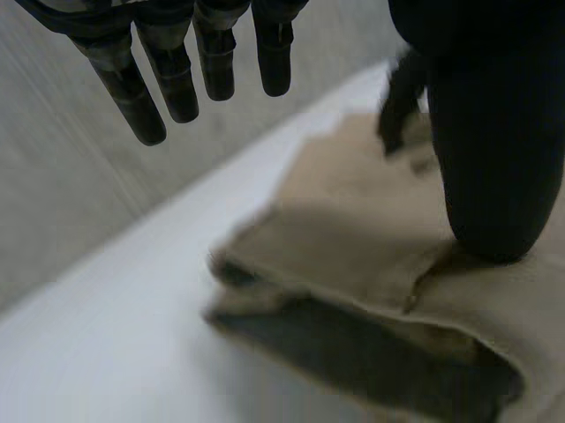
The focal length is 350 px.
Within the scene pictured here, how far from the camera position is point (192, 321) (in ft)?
1.167

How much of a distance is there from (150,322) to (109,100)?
37.4cm

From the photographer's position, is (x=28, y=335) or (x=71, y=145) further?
(x=71, y=145)

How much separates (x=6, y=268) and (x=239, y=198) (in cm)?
35.0

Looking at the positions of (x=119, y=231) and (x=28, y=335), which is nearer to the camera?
(x=28, y=335)

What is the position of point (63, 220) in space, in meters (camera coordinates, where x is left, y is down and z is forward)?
(0.340, 0.010, 0.530)

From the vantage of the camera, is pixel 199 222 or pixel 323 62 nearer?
pixel 199 222

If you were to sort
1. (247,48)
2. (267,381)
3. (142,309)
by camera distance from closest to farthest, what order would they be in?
1. (267,381)
2. (142,309)
3. (247,48)

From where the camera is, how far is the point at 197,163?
64.4cm

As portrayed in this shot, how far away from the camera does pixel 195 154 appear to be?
640 mm

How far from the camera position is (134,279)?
17.40 inches

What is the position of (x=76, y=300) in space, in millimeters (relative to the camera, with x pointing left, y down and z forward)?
(270, 113, 448)

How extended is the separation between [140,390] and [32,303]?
303 mm

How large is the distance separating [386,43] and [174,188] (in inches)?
26.52

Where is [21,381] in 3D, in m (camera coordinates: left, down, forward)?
(0.270, 0.173, 0.355)

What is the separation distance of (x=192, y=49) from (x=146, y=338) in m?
0.498

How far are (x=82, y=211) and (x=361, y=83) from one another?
2.061 feet

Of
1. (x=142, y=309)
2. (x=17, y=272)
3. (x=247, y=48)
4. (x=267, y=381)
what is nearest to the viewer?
(x=267, y=381)

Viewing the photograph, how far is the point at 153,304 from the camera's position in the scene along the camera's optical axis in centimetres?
39.1

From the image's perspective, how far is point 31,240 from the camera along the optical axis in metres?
0.509

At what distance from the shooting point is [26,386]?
348mm

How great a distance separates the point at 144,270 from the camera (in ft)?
1.490

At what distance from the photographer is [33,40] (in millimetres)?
487
